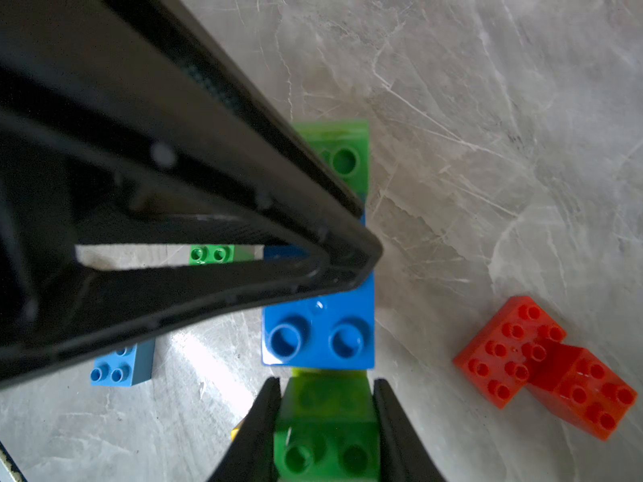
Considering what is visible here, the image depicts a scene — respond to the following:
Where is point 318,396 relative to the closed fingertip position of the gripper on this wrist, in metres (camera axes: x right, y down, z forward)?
(-0.004, -0.002, -0.005)

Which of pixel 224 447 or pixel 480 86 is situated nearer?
pixel 224 447

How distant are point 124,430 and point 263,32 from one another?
0.344 m

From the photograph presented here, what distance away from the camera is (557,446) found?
174mm

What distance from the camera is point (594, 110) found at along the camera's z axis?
21.8 cm

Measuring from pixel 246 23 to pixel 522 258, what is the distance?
1.059ft

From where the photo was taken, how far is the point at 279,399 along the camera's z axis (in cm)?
9.1

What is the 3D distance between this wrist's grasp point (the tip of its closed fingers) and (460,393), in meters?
0.140

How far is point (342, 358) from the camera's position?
7.4 centimetres

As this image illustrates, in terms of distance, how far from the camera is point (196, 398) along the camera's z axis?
0.673 feet

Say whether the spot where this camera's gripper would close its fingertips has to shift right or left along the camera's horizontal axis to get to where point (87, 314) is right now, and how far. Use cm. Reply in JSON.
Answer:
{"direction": "left", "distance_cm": 4.6}

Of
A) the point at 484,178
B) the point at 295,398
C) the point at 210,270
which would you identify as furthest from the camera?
the point at 484,178

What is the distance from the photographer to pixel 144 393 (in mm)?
210

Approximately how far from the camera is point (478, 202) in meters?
0.212

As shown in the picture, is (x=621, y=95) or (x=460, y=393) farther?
(x=621, y=95)

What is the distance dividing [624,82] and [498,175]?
133 millimetres

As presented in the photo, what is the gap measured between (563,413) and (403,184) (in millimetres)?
171

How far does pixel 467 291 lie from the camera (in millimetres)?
200

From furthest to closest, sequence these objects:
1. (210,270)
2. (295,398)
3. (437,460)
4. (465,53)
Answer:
(465,53) > (437,460) > (295,398) > (210,270)

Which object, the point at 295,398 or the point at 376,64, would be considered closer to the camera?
the point at 295,398

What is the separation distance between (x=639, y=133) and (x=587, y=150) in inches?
1.67

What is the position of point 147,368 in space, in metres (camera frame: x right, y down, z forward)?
(-0.132, 0.090, 0.209)

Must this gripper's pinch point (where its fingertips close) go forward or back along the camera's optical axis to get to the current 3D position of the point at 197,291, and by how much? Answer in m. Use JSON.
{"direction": "back", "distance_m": 0.039}

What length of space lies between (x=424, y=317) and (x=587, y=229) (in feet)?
0.452

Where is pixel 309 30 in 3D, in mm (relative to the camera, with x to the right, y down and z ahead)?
(-11, -192, 266)

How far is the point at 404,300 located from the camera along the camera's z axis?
20.3cm

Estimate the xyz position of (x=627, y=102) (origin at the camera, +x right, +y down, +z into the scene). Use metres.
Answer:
(0.251, -0.106, 0.216)
